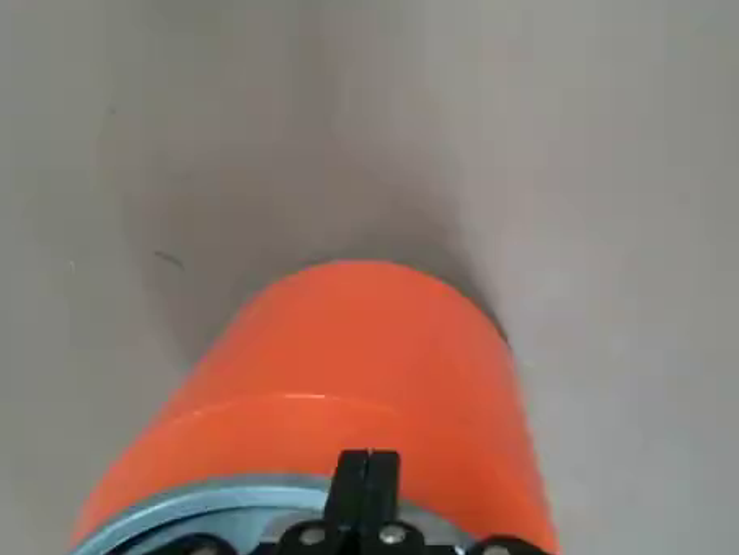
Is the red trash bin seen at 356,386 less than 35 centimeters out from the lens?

yes

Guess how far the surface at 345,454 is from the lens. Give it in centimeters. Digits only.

14.8

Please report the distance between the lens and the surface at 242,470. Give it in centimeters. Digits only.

15.7

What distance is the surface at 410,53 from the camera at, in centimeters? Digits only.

32.0

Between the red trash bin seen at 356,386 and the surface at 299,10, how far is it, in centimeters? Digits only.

21.1

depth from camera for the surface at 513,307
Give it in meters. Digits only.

0.354

